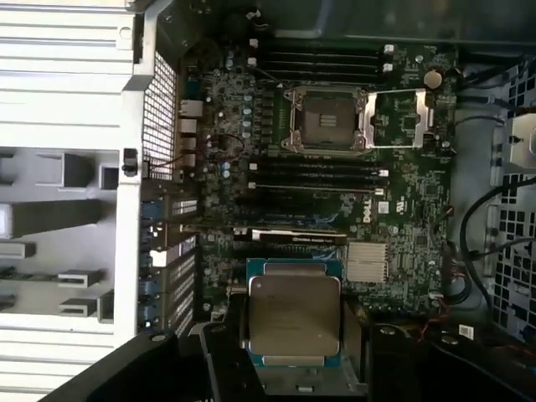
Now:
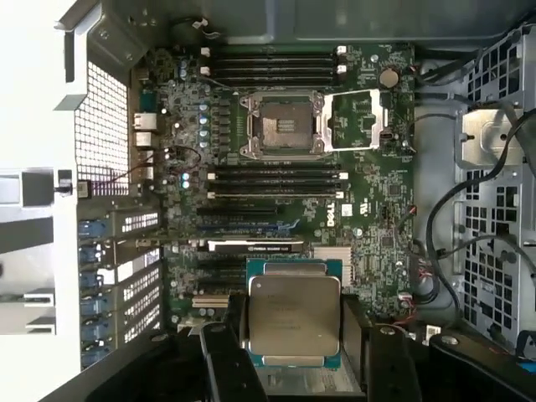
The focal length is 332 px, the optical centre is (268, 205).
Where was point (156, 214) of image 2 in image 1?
[195, 201]
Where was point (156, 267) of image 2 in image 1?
[193, 254]
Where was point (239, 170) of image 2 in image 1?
[279, 162]
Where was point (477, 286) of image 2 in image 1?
[510, 289]
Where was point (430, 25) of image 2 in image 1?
[479, 28]
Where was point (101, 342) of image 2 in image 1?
[148, 324]
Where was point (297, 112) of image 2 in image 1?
[340, 108]
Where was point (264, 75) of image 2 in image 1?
[309, 70]
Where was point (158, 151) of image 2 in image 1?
[200, 139]
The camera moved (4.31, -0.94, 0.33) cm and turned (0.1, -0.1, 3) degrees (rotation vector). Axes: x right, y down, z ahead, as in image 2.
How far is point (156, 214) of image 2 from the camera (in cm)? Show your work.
In image 1: (195, 201)
Lens distortion: small
With the camera's turn undone = (195, 201) rotated by (-0.1, 0.1, -3) degrees = (196, 205)
Shift in x = 196 - 156 = 40 px
Pixels from centre = 196 - 268 = -72 px
Depth = (focal length * move right - pixels from centre * move ahead) / shift = (332 * 4.31 - (-72) * 0.33) / 40 = (1430.92 - (-23.76)) / 40 = 1454.68 / 40 = 36.4 cm
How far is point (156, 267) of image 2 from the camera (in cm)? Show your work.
In image 1: (193, 254)
Lens distortion: small
With the camera's turn undone = (193, 254) rotated by (-0.1, 0.1, -3) degrees = (196, 258)
Shift in x = 196 - 156 = 40 px
Pixels from centre = 196 - 268 = -72 px
Depth = (focal length * move right - pixels from centre * move ahead) / shift = (332 * 4.31 - (-72) * 0.33) / 40 = (1430.92 - (-23.76)) / 40 = 1454.68 / 40 = 36.4 cm
